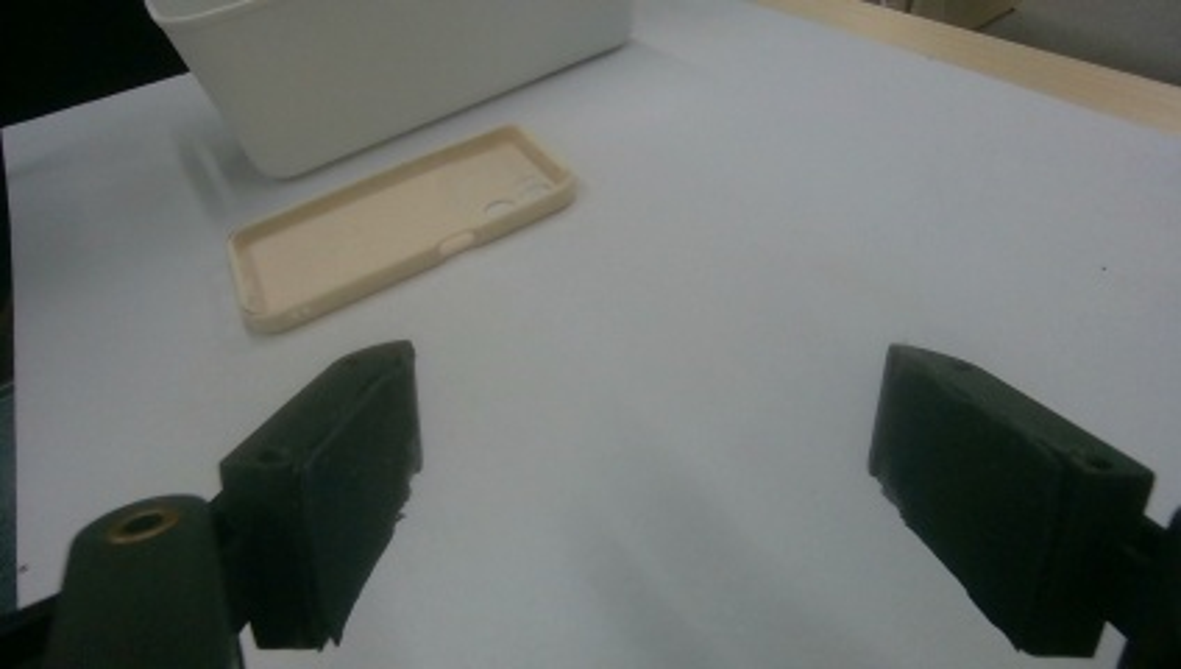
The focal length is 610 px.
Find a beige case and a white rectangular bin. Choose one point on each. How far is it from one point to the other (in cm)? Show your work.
Beige case: pixel (321, 255), depth ≈ 29.4 cm
White rectangular bin: pixel (327, 76), depth ≈ 31.8 cm
Offset across the image ≈ 9.8 cm
Depth offset = 31.8 - 29.4 = 2.4 cm
Total distance = √(offset across the image² + depth offset²) = √(9.8² + 2.4²) = 10.1 cm
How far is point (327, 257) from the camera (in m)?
0.292
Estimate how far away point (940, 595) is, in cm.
16.6
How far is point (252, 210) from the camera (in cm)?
32.9
